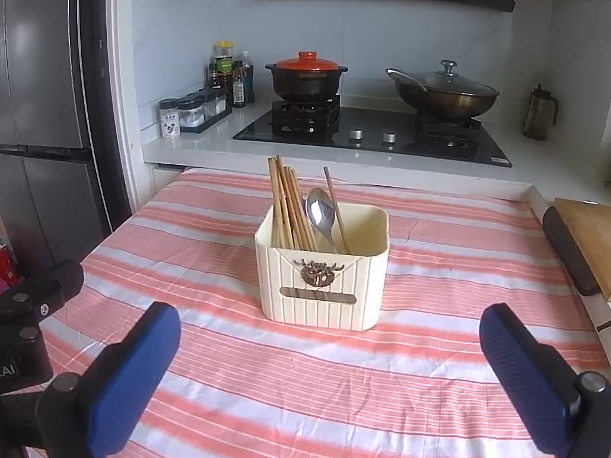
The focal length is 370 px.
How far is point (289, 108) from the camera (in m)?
1.088
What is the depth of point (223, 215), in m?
0.714
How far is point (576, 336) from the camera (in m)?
0.428
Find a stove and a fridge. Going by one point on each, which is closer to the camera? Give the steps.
Stove: at (326, 124), depth ~ 106.7 cm
Fridge: at (29, 54), depth ~ 80.7 cm
Comparison: 80.7 < 106.7
Closer: fridge
